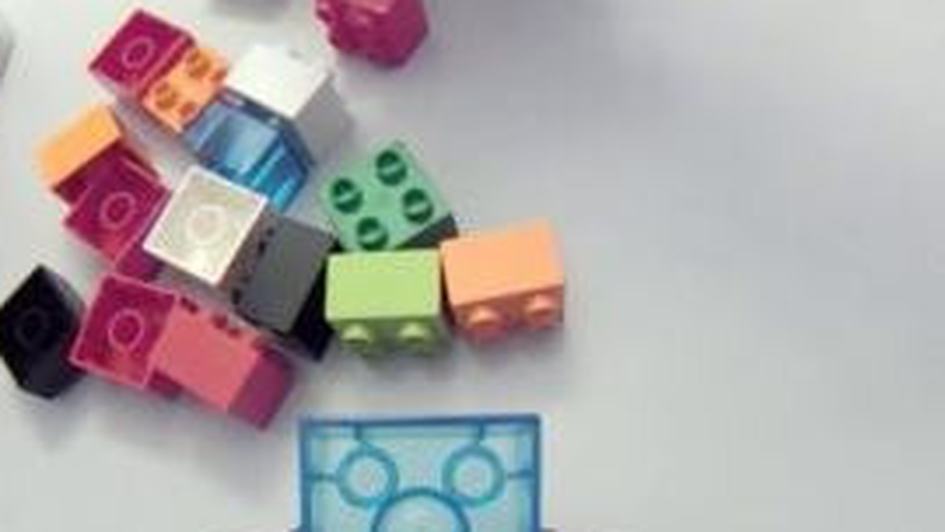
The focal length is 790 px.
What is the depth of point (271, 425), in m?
0.243
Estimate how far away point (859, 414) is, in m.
0.214
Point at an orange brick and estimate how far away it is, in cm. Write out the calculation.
Location: (502, 264)
Endpoints: (450, 293), (560, 272)
Span in the image = sqrt((560 - 450)^2 + (293 - 272)^2) = 112 px
True span ≈ 3.0 cm
Distance = focal length * true span / span in the image = 790 * 3.0 / 112 = 21.2 cm
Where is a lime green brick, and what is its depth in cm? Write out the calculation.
Location: (386, 288)
Endpoints: (326, 305), (438, 300)
Span in the image = sqrt((438 - 326)^2 + (305 - 300)^2) = 112 px
True span ≈ 3.1 cm
Distance = focal length * true span / span in the image = 790 * 3.1 / 112 = 21.9 cm
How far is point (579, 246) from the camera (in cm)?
24.3
